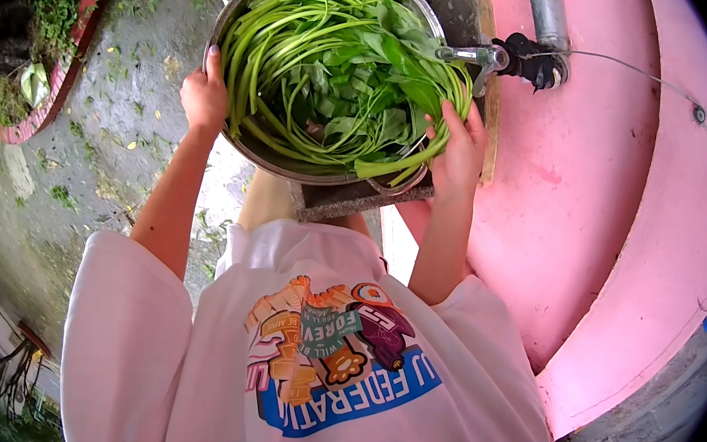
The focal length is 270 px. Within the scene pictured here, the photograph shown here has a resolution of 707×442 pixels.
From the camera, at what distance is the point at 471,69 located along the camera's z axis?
11.00 inches

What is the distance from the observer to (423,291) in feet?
1.104

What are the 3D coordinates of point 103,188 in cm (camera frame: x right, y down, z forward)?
(-165.9, -21.6, 119.1)

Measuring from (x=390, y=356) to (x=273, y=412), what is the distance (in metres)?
0.110

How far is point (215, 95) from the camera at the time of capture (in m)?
0.280

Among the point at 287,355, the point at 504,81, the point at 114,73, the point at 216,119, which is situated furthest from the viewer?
the point at 114,73

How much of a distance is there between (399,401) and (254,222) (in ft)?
1.534

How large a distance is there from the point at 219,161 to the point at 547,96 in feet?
4.372

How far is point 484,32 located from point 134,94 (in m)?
1.497

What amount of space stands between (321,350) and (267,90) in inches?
15.55

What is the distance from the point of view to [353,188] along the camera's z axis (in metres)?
0.579

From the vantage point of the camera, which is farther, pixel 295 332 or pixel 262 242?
pixel 262 242

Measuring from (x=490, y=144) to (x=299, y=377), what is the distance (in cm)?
56.5

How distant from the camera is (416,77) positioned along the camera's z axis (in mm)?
306

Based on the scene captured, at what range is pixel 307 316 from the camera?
259mm

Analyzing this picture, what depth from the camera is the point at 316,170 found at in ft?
1.468

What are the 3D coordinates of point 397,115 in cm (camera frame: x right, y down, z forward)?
(7.1, -16.8, 40.1)

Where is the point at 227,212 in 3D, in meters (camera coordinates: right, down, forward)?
(-0.682, -0.047, 1.344)

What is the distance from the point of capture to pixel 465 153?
28.4 centimetres

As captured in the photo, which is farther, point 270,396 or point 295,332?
point 295,332

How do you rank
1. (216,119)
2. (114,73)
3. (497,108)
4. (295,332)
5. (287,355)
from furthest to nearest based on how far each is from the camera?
(114,73) → (497,108) → (216,119) → (295,332) → (287,355)

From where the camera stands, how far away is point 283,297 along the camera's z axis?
23.2 cm
